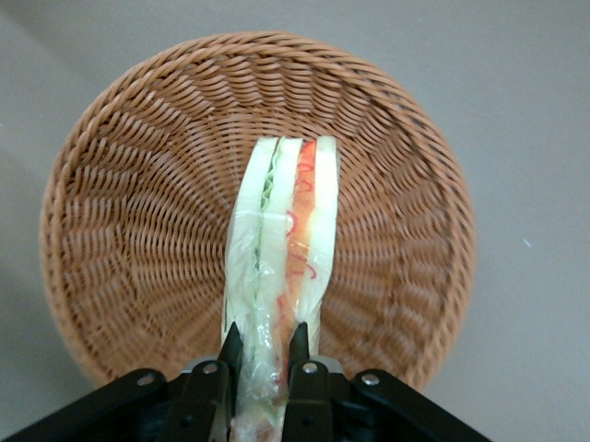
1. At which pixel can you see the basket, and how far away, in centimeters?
column 121, row 231, 28 centimetres
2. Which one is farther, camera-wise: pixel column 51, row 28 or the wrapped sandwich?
I'd go with pixel column 51, row 28.
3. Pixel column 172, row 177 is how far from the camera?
Roughly 27 centimetres.
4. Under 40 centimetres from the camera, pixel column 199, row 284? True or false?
True.
